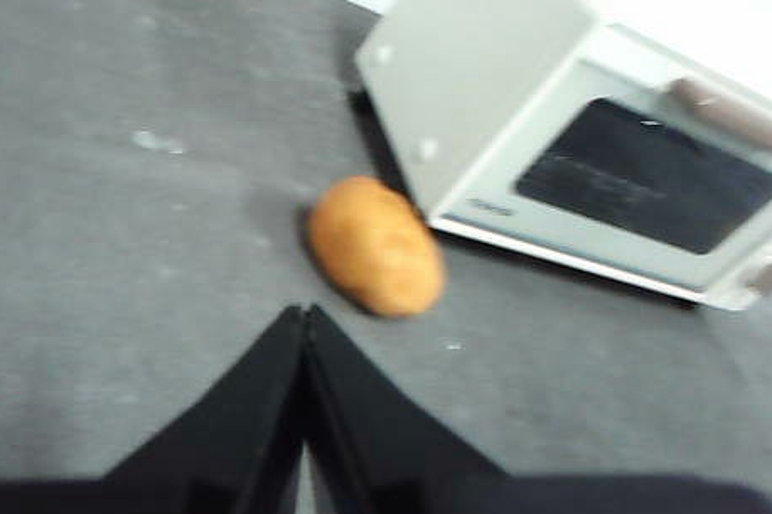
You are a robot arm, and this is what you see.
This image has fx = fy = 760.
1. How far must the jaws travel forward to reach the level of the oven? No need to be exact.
376 mm
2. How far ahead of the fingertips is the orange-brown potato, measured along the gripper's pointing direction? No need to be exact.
291 mm
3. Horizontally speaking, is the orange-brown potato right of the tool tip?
Yes
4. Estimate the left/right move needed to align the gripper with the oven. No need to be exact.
193 mm right
